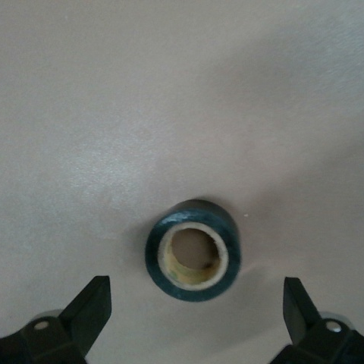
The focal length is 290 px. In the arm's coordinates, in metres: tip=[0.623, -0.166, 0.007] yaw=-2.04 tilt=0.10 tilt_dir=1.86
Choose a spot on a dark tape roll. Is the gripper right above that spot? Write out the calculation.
Dark tape roll: pixel (194, 250)
Spot straight below the gripper: (197, 296)
Error right in the image: about -0.002 m
Error up in the image: about 0.025 m
Image right, in the arm's axes = (cos(yaw), sin(yaw)) = (cos(-2.04), sin(-2.04)) = (-0.452, -0.892)
Image up, in the arm's axes = (-sin(yaw), cos(yaw)) = (0.892, -0.452)
Move = error right * image right + error up * image up = -0.002 * (-0.452, -0.892) + 0.025 * (0.892, -0.452) = (0.023, -0.010) m
New position = tip + move = (0.623, -0.166) + (0.023, -0.010) = (0.646, -0.176) m
Distance to move = sqrt(0.023^2 + (-0.010)^2) = 0.025 m
Lined up (within 0.02 m)? 0.025 >= 0.02, so no
